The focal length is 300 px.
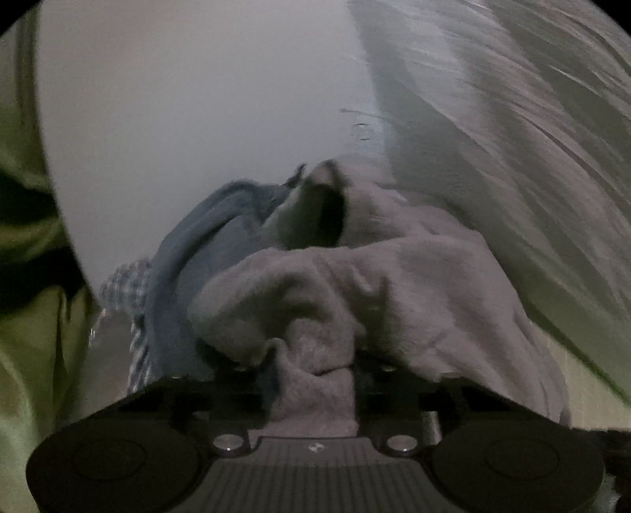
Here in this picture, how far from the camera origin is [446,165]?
0.302 m

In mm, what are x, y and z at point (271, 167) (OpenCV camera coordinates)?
(-48, -131, 299)

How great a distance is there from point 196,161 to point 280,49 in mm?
142

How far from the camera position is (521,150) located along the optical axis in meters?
0.224

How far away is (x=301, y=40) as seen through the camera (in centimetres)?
22.4

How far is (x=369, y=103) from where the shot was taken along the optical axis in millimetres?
325

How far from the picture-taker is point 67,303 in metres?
0.178

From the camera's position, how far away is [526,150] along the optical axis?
21.9cm

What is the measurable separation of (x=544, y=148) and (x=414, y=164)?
170mm

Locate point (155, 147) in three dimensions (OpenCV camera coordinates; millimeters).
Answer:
(-126, -112, 189)

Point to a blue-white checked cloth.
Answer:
[126,284]

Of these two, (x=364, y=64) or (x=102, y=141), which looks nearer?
(x=102, y=141)

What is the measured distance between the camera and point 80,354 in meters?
0.166

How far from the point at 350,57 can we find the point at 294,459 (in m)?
0.399

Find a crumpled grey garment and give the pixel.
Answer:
[355,284]

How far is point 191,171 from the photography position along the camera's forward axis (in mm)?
227

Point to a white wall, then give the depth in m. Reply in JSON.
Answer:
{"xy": [178, 118], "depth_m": 0.189}

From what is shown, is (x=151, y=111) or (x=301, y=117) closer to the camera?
(x=151, y=111)

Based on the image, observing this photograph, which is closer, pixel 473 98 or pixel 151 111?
pixel 151 111

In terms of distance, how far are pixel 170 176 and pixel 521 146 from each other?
0.335m
